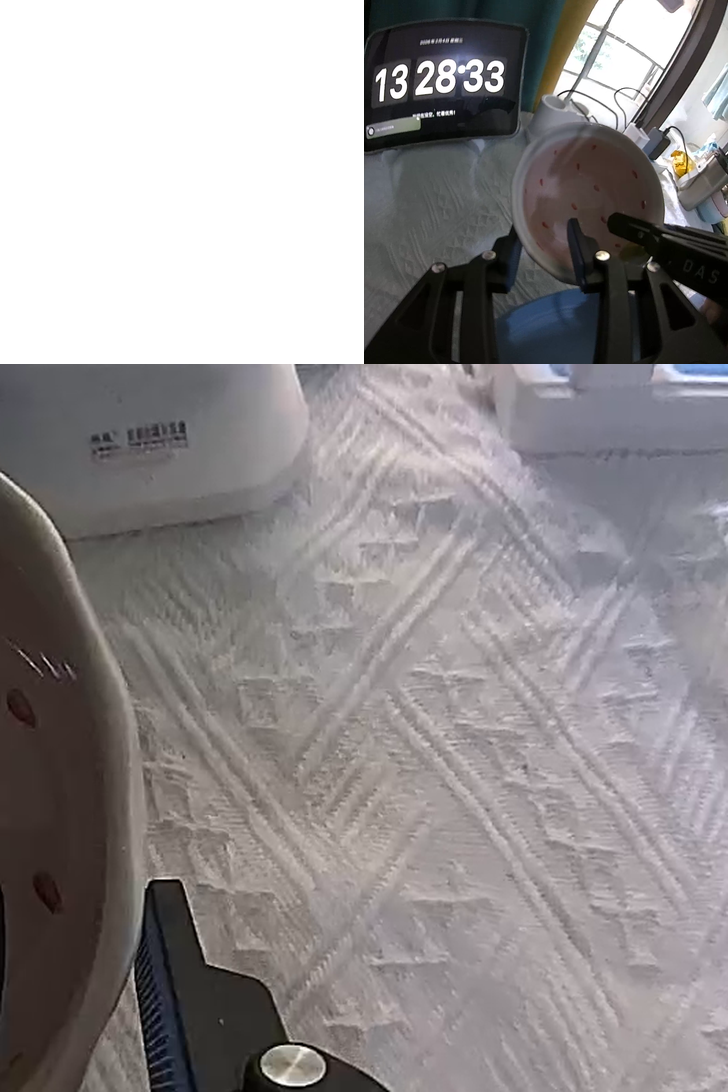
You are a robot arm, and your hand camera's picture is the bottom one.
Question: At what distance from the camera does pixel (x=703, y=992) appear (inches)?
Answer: 7.2 inches

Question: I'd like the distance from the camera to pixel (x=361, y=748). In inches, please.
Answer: 7.8 inches

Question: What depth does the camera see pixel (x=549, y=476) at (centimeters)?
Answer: 23.6 centimeters

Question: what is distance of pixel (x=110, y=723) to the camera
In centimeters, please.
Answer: 9.4 centimeters

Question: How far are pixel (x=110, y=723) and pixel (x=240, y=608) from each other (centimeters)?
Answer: 12.1 centimeters

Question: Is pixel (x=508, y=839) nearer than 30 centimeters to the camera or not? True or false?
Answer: true

